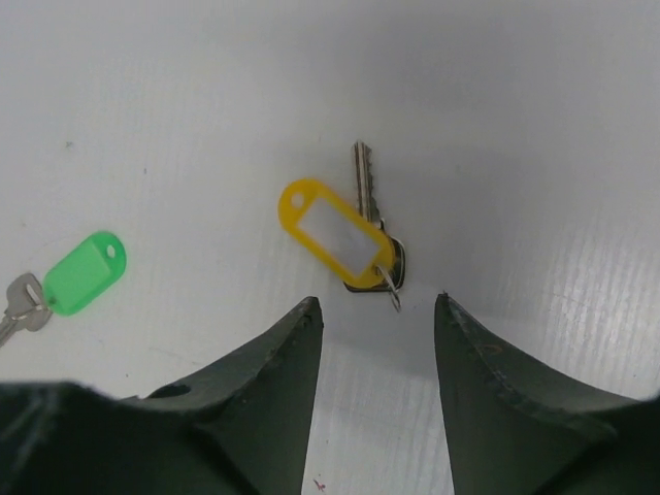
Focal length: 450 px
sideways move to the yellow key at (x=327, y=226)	1.8 cm to the left
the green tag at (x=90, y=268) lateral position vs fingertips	12.3 cm to the left
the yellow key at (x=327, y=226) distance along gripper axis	2.7 cm
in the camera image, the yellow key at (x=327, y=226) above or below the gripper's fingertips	above
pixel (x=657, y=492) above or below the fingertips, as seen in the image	below
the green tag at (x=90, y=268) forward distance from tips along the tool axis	3.3 cm
